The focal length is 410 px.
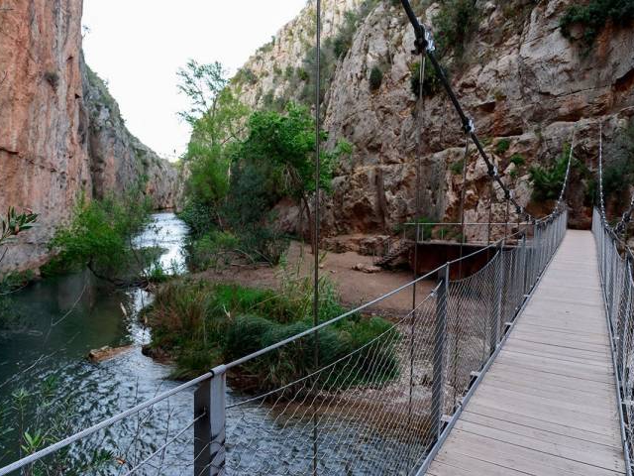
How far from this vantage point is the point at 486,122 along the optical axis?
610 inches

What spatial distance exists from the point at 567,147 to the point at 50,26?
17050mm

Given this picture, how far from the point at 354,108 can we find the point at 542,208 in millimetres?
9765

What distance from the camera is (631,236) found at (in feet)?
36.9

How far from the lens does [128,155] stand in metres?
30.2

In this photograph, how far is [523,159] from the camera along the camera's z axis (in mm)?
14110

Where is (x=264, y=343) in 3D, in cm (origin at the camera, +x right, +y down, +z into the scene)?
(-79, 158, 620)

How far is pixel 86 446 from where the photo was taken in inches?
176

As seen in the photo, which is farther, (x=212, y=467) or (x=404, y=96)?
(x=404, y=96)

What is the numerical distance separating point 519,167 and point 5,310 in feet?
47.9

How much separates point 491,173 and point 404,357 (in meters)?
3.92

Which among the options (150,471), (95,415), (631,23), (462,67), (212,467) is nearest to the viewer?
(212,467)

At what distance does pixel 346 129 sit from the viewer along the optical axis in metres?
19.7

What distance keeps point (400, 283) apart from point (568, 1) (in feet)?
38.4

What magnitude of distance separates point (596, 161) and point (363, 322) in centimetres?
1009

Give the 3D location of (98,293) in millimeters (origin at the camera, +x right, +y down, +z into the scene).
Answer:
(-6016, 1516, 11580)

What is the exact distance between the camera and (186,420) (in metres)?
5.11

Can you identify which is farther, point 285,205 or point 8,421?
point 285,205

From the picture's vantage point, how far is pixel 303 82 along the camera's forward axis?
92.0 feet

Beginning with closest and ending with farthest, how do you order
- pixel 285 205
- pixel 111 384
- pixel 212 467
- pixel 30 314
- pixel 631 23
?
pixel 212 467, pixel 111 384, pixel 30 314, pixel 631 23, pixel 285 205

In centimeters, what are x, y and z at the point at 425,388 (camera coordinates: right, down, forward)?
(151, 209, 572)

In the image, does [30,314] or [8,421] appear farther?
[30,314]

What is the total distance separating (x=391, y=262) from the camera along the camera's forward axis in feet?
45.3
